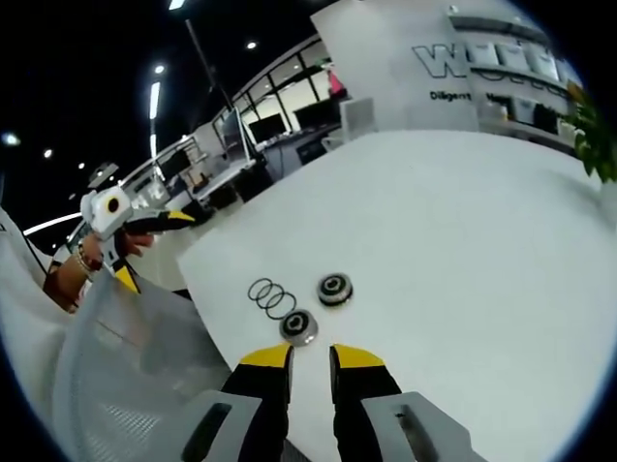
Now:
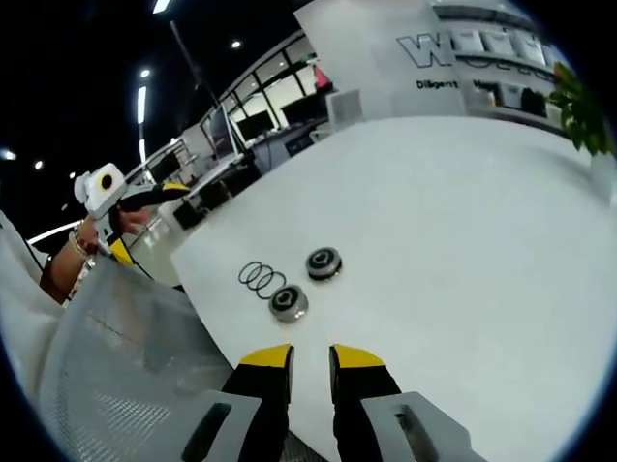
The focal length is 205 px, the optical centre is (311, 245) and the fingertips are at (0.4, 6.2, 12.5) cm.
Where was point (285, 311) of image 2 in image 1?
[295, 336]
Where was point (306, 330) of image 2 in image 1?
[315, 352]
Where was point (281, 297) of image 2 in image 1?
[292, 322]
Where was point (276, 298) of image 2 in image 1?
[287, 322]
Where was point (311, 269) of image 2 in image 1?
[322, 295]
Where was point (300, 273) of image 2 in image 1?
[311, 296]
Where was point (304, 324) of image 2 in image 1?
[313, 347]
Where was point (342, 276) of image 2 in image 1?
[353, 301]
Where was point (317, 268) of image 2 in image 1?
[328, 295]
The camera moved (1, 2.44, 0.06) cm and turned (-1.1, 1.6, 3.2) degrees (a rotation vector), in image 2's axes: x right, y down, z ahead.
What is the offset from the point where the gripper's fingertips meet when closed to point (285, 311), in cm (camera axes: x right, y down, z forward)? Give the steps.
Same point in image 1: (295, 336)
Lens distortion: too large to triangulate
Depth by eye: about 19.8 cm
Right of the camera: about -2.6 cm
Down from the camera: about 6.6 cm
Offset = (right, down, depth) - fingertips = (-2.6, 6.6, 19.8) - (0.4, 6.2, 12.5) = (-3.0, 0.4, 7.3) cm
Between the fingers? no
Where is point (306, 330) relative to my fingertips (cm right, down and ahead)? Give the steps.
Same point in image 1: (315, 352)
Lens distortion: too large to triangulate
Depth by eye: about 19.5 cm
Right of the camera: about -0.5 cm
Down from the camera: about 8.6 cm
Offset = (right, down, depth) - fingertips = (-0.5, 8.6, 19.5) - (0.4, 6.2, 12.5) = (-0.9, 2.4, 7.0) cm
Between the fingers? no
